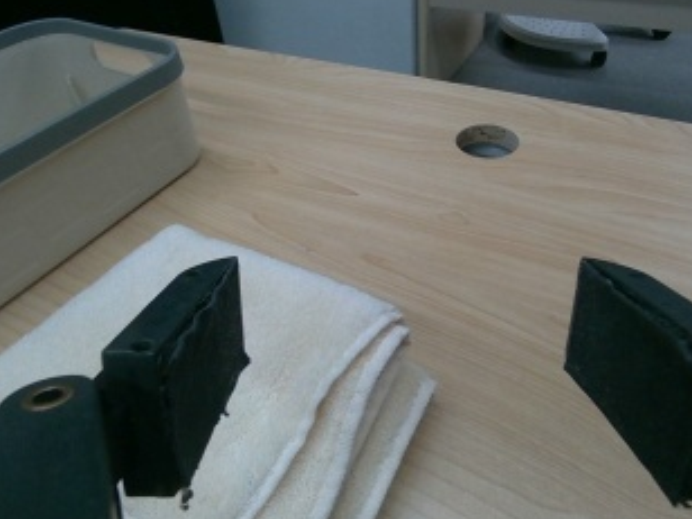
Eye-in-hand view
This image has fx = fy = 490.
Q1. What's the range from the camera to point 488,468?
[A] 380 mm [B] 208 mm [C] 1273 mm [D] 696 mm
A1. [B]

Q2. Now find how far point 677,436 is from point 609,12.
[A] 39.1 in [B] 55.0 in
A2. [B]

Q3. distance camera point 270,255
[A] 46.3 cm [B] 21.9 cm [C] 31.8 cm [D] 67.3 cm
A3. [C]

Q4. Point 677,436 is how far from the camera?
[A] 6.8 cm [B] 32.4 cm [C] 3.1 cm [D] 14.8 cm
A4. [A]

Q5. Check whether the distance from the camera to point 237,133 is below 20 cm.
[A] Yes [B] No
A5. [B]

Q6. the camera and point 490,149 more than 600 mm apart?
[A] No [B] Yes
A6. [A]

